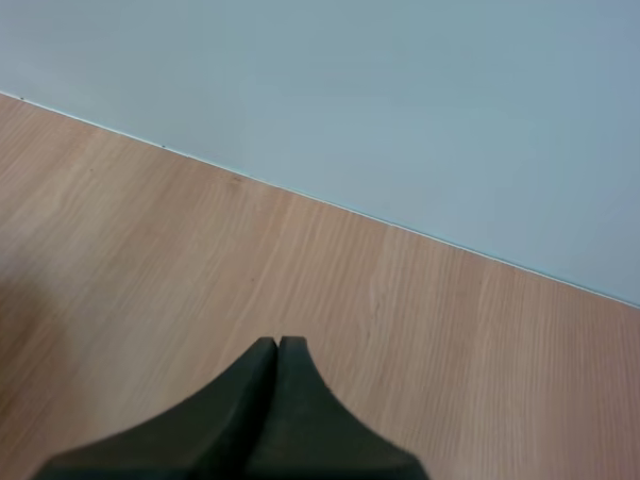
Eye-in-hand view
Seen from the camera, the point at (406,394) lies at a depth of 27.0 centimeters.
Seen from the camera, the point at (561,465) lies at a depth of 25.7 centimeters.
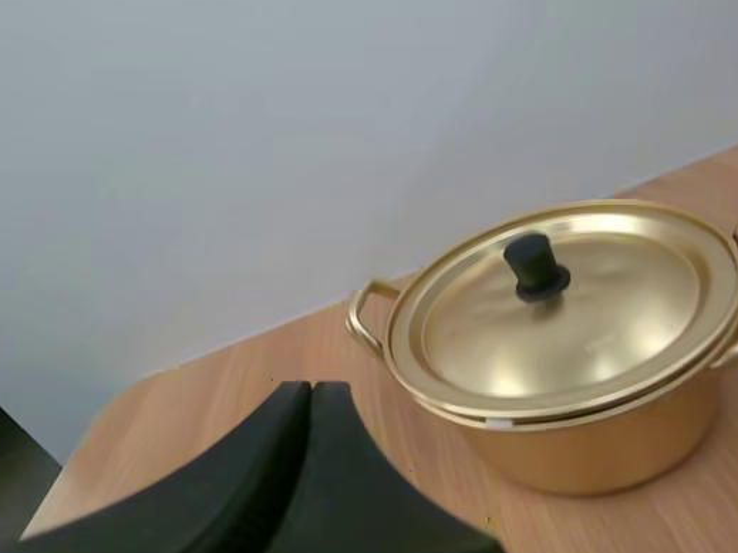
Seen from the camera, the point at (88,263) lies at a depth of 50.3 centimeters.
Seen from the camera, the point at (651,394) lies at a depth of 20.1 centimeters.
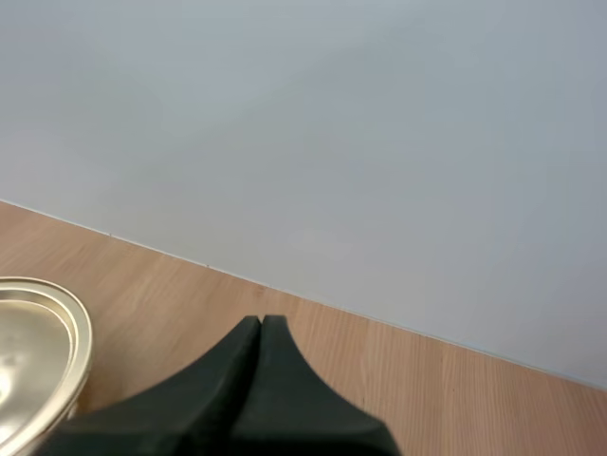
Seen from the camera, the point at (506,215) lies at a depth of 30.0 centimeters.
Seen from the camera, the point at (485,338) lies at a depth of 39.2 centimeters.
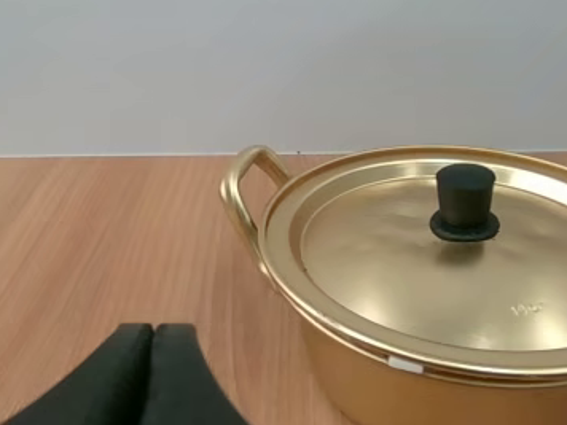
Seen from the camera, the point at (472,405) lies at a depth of 23.1 centimeters.
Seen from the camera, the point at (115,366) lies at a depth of 9.9 centimeters.
